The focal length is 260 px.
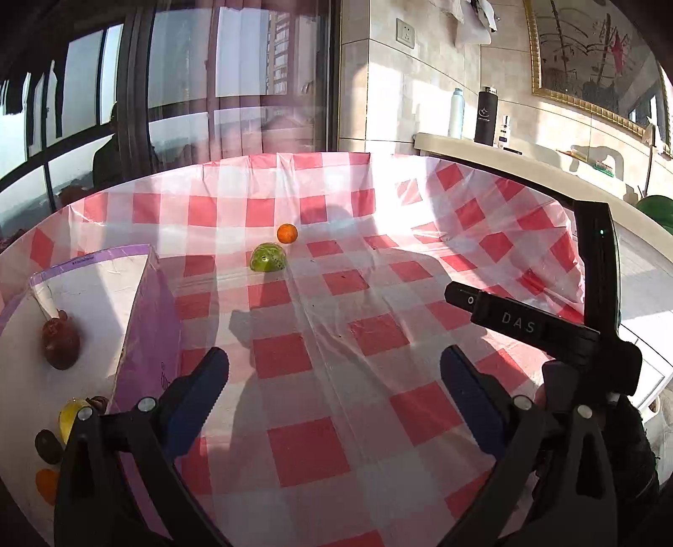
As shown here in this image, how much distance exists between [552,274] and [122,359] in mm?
559

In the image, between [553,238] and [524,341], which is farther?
[553,238]

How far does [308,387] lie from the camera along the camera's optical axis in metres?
0.231

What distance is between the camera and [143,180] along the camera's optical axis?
33.8cm

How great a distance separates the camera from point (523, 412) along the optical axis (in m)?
0.056

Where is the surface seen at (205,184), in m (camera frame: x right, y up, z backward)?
(-0.227, 0.162, -0.395)

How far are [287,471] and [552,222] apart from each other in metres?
0.502

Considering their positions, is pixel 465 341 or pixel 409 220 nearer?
pixel 465 341

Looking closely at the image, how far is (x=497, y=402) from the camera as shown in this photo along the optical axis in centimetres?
6.4

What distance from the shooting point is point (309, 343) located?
10.97 inches

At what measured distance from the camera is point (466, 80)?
77.2cm

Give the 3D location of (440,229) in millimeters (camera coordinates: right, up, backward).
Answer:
(227, 104, -525)

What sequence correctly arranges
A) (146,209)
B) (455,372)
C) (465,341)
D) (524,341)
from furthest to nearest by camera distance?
(146,209), (465,341), (524,341), (455,372)

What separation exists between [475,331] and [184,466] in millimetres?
351

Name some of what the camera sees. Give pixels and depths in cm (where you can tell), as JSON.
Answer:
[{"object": "green fruit", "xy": [269, 258], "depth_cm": 39.0}, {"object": "purple box", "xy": [149, 332], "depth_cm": 16.1}, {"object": "dark red fruit", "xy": [60, 343]}, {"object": "small orange", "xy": [287, 232], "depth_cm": 46.8}]

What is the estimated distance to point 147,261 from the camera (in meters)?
0.188

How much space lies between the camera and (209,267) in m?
0.405

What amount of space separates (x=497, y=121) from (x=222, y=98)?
1.028m
